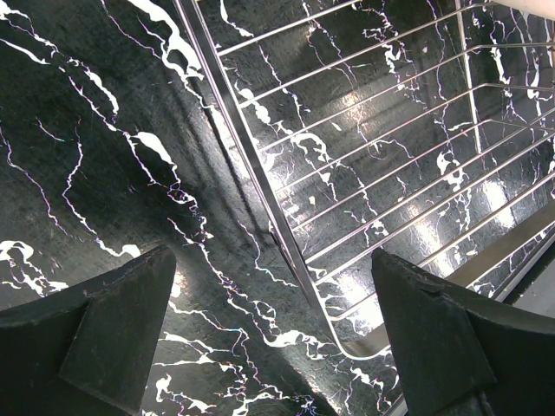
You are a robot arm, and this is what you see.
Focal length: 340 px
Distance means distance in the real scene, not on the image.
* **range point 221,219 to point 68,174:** 98 mm
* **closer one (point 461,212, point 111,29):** point 111,29
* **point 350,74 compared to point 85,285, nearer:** point 85,285
